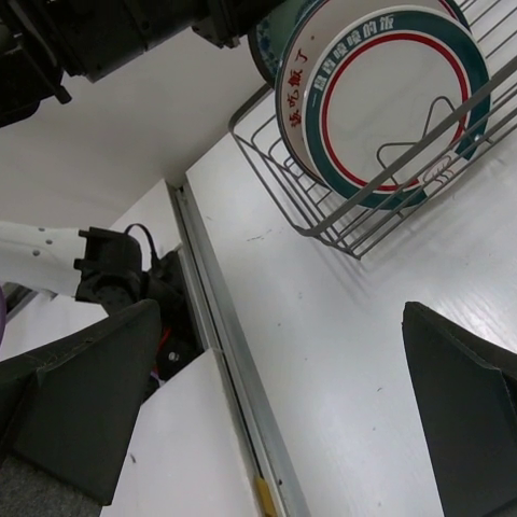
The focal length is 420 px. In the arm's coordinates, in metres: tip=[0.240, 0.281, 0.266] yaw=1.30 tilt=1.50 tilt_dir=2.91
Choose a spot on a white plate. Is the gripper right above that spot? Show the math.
White plate: pixel (325, 21)
Spot straight below the gripper: (462, 442)
Offset right in the picture ≈ 0.003 m
Offset up in the picture ≈ 0.293 m
Picture right, in the arm's axes = (cos(yaw), sin(yaw)) = (cos(1.30), sin(1.30)) = (0.267, 0.964)
Picture up, in the arm's axes = (-sin(yaw), cos(yaw)) = (-0.964, 0.267)
Move = offset right · picture right + offset up · picture up = 0.003 · (0.267, 0.964) + 0.293 · (-0.964, 0.267) = (-0.282, 0.081) m
Goal = tip + move = (0.240, 0.281) + (-0.282, 0.081) = (-0.042, 0.362) m
Distance to move = √((-0.282)² + 0.081²) = 0.293 m
Lined up (within 0.02 m)? 0.293 ≥ 0.02, so no
